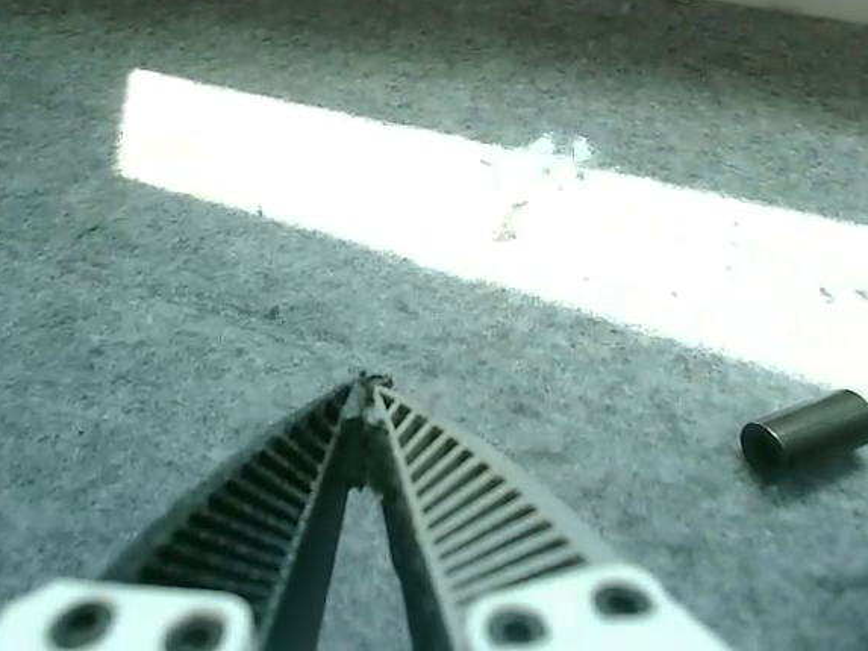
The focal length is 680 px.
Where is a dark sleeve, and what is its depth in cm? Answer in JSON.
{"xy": [812, 432], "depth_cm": 19.8}
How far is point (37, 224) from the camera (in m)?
0.28
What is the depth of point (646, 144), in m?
0.31
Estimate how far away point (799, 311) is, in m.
0.25
